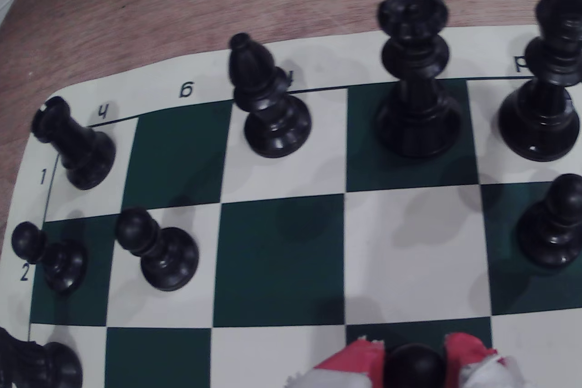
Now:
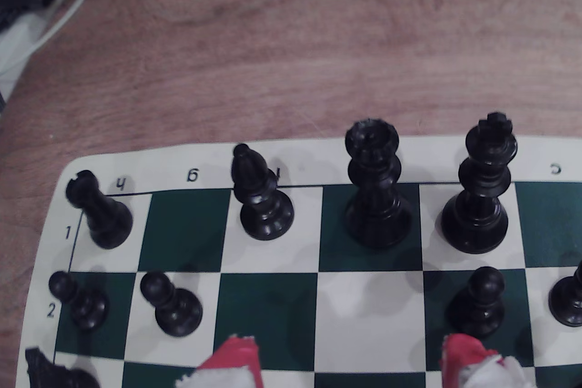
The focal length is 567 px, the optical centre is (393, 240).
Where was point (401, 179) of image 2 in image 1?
[447, 71]
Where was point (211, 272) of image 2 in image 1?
[209, 203]
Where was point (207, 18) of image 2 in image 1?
out of view
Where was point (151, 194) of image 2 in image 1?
[137, 118]
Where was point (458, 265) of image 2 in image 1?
[523, 176]
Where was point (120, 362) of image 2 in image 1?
[102, 329]
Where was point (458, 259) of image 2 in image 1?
[523, 168]
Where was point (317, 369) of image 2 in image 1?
[348, 321]
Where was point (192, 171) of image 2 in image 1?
[186, 85]
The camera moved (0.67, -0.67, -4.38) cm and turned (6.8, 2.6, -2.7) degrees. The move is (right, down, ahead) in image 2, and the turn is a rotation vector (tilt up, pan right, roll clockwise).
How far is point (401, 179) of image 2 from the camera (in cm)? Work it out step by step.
Same point in image 1: (447, 71)
Lens distortion: too large to triangulate
Depth by eye ≈ 21.5 cm
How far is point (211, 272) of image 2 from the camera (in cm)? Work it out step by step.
Same point in image 1: (209, 203)
Lens distortion: too large to triangulate
Depth by eye ≈ 19.9 cm
